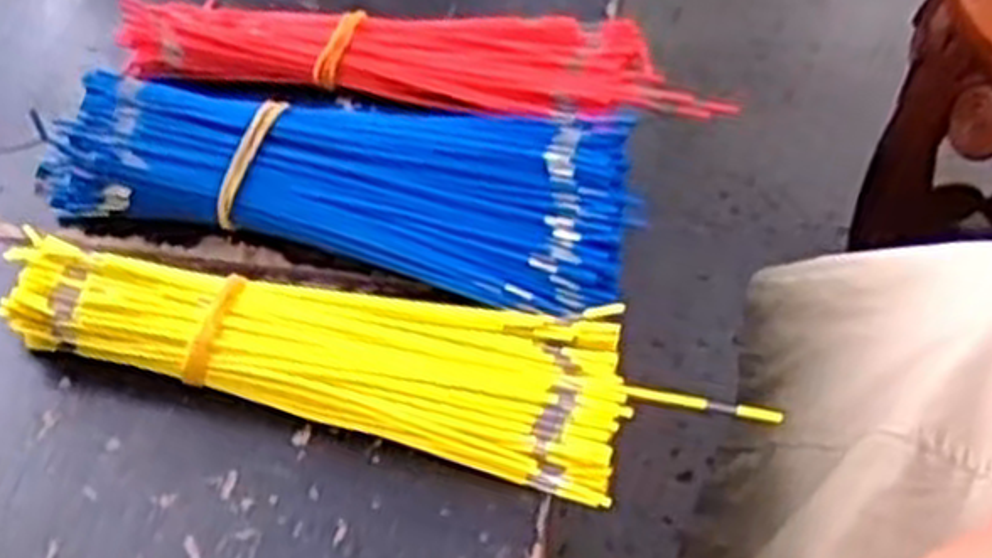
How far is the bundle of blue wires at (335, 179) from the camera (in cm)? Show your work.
Opposite edges: (42, 167), (631, 222)
Physical size ~ 25.1 cm
Apparent size = sqrt((631 - 42)**2 + (222 - 167)**2) = 592 px
Focal length ~ 1260 px
Depth = focal length * physical size / apparent size = 1260 * 25.1 / 592 = 53.4 cm
